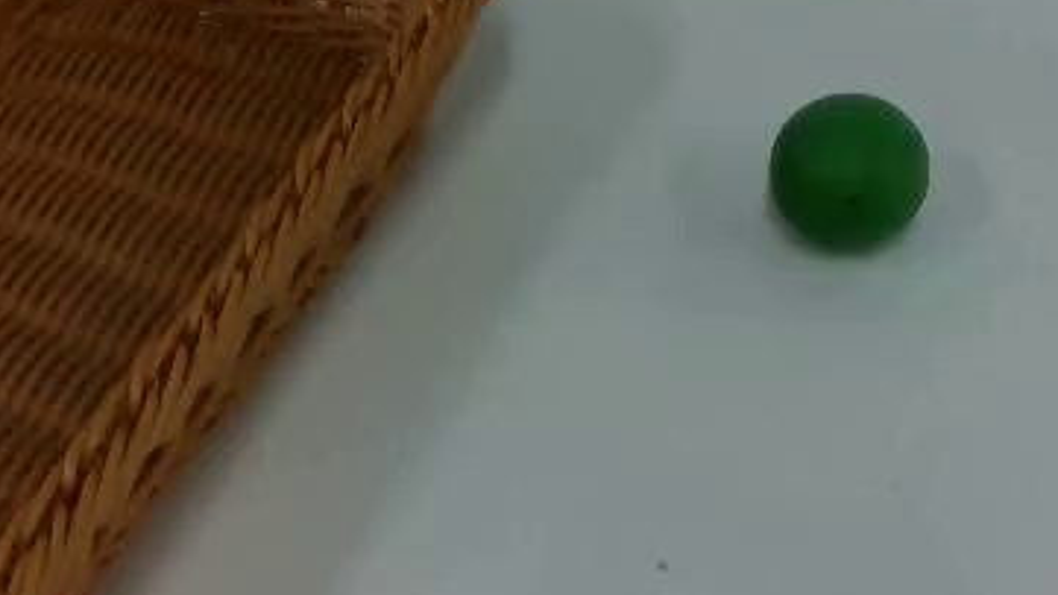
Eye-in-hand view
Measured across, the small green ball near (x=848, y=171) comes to 4 centimeters.
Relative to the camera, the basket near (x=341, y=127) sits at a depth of 46 centimeters.
